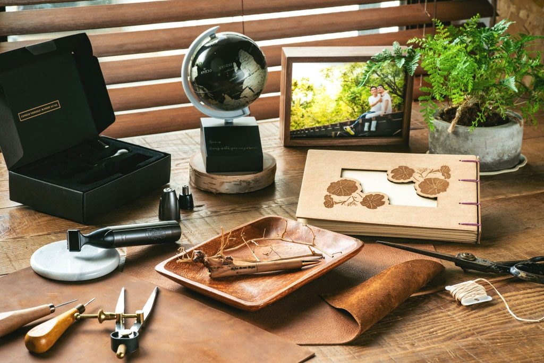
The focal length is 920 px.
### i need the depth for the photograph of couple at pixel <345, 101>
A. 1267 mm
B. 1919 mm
A

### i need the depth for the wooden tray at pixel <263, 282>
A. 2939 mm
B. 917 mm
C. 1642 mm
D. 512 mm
B

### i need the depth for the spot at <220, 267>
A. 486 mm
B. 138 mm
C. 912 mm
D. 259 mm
C

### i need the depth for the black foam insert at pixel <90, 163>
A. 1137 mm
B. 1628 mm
A

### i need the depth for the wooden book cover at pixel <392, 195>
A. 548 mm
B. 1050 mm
B

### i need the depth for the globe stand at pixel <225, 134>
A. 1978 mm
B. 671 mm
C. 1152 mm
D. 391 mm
C

